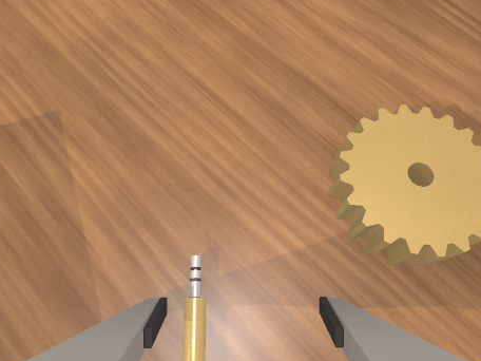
From the tips of the fingers, how far is it to the gear, in cm? Just the number.
6.1
how far r the fingers from the plug
Give it in cm. Just the number.
2.0
vertical gripper-frame offset to point (x=92, y=211), in cm? Just the number. Count up as positive.
+2.7
